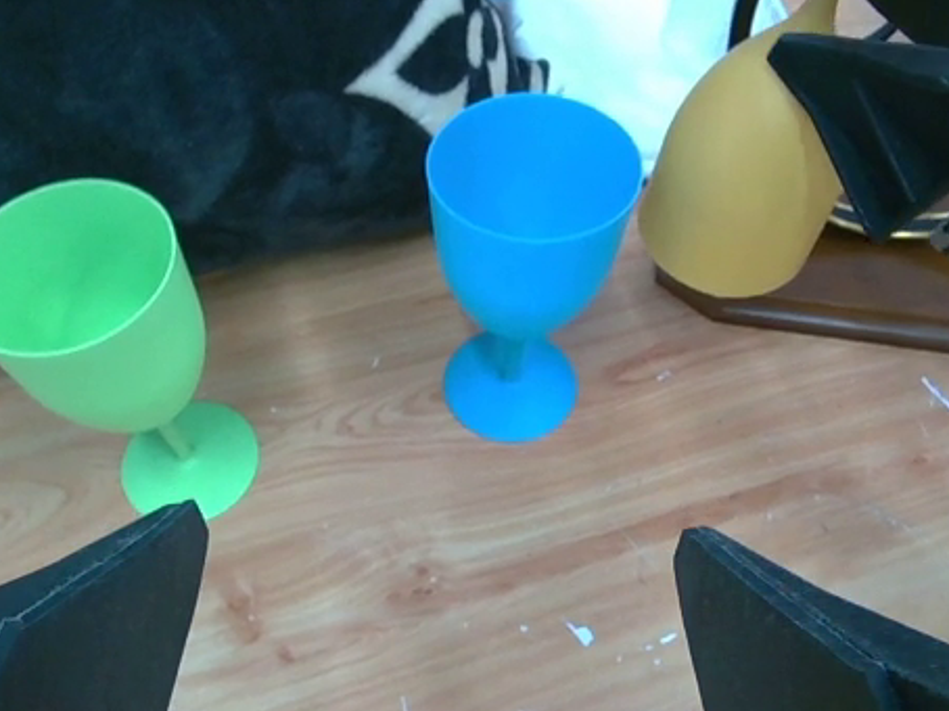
Operator: With zero at the image's left edge, would a horizontal ruler reading at the blue goblet exceed one at the green cup?
Robot: Yes.
Operator: If you stood behind the lens, would the blue goblet be on your right compared to the green cup?
Robot: Yes.
